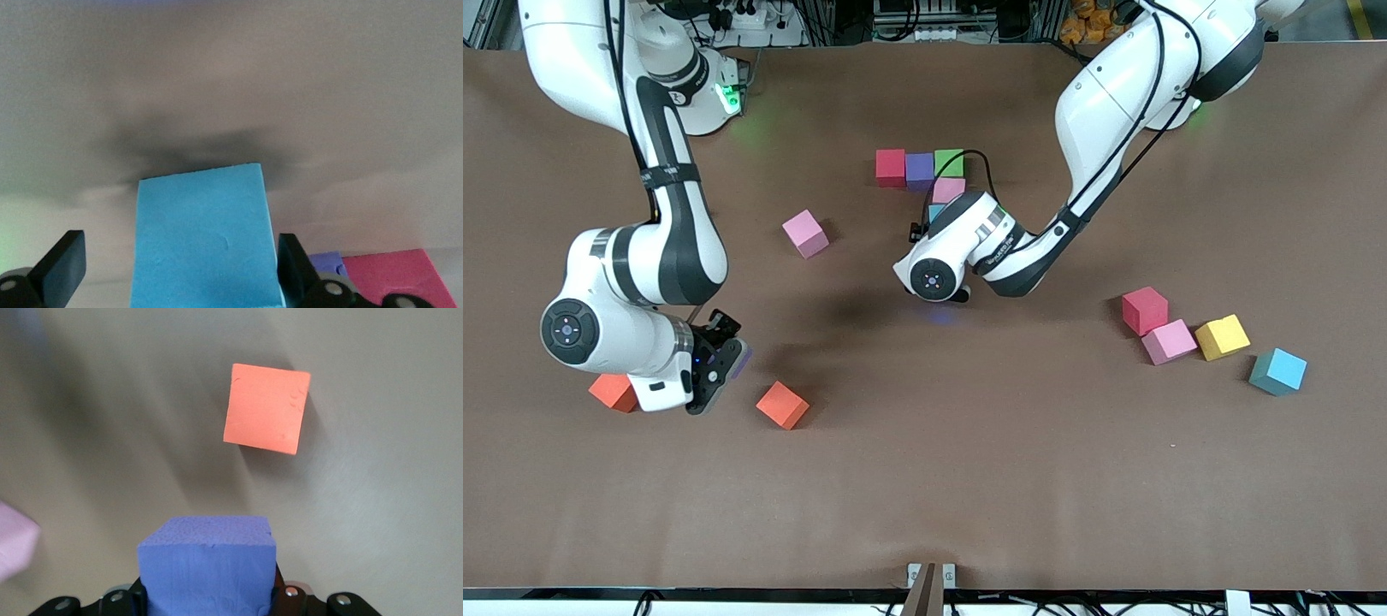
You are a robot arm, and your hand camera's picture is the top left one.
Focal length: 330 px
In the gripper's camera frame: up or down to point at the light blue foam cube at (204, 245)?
Up.
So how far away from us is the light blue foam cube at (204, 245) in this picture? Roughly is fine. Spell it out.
Thirteen centimetres.
